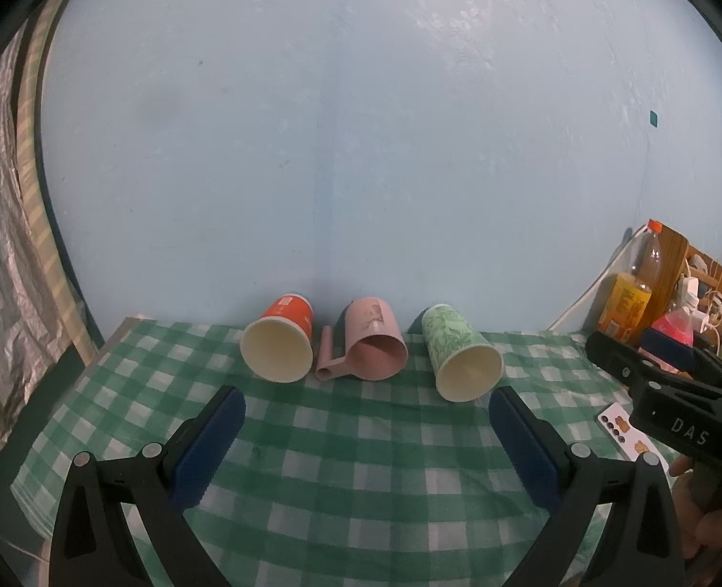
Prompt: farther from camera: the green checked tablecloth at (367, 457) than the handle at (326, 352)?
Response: no

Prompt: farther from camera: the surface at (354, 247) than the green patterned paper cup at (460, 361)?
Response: yes

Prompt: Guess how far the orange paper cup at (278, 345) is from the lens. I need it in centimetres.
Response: 34 cm

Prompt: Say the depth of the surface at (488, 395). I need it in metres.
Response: 0.35 m

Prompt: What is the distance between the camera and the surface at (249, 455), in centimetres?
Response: 25 cm

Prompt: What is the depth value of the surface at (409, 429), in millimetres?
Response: 304 mm

